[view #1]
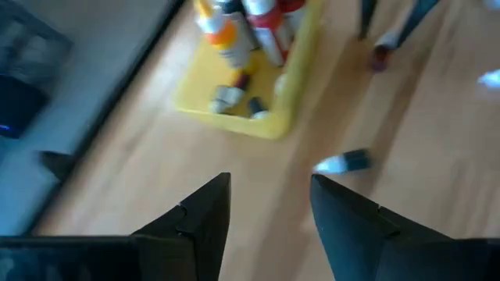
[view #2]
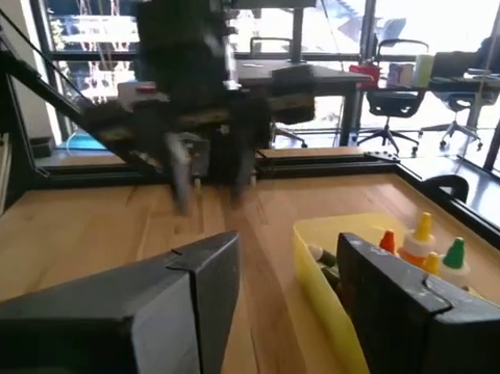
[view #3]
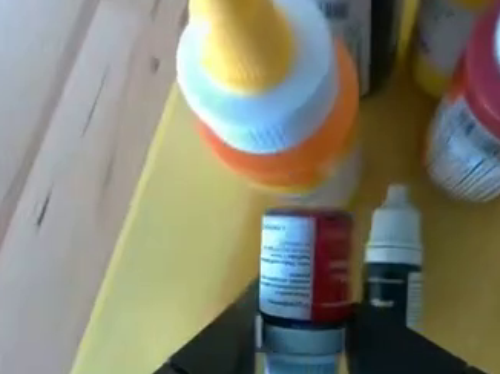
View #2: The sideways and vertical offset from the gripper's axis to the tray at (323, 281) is 4.7 centimeters right and 13.7 centimeters down.
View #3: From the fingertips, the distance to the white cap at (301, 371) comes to 1.3 centimeters.
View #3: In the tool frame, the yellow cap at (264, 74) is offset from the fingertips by 1.0 centimeters left, 5.3 centimeters up and 1.2 centimeters back.
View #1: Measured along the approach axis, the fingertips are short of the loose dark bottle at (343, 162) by 13.0 centimeters.
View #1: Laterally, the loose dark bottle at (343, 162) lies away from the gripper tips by 7.9 centimeters right.
